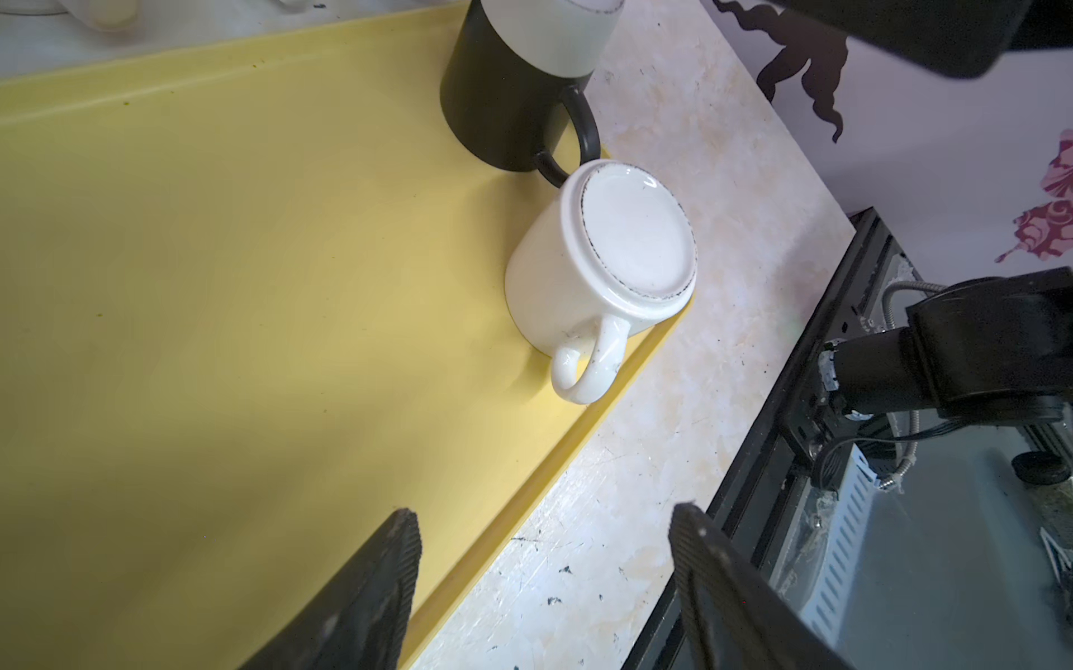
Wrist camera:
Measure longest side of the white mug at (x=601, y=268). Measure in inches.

4.2

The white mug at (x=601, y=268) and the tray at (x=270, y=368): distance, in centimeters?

15.3

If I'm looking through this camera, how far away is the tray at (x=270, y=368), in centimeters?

16.7

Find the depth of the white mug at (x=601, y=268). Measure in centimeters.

16.3

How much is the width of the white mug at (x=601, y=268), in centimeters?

7.5

